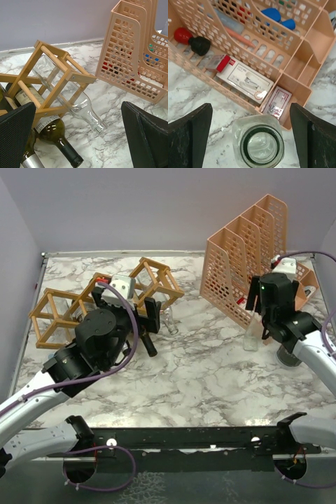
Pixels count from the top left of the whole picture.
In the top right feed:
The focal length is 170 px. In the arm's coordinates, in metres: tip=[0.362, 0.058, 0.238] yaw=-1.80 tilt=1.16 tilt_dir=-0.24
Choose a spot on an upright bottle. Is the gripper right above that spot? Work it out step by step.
Upright bottle: at (258, 143)
Going straight down, the gripper lands at: (253, 123)
Gap right in the picture ≈ 0.005 m
Gap up in the picture ≈ -0.029 m
Picture right, in the arm's axes = (cos(yaw), sin(yaw)) = (cos(-1.80), sin(-1.80)) = (-0.227, -0.974)
Picture up, in the arm's axes = (-sin(yaw), cos(yaw)) = (0.974, -0.227)
Move = gap right × picture right + gap up × picture up = 0.005 × (-0.227, -0.974) + (-0.029) × (0.974, -0.227) = (-0.029, 0.002) m
Target = tip + move = (0.362, 0.058) + (-0.029, 0.002) = (0.333, 0.060) m
Length of the move = √((-0.029)² + 0.002²) = 0.029 m
Lined up (within 0.02 m)? 0.029 ≥ 0.02, so no
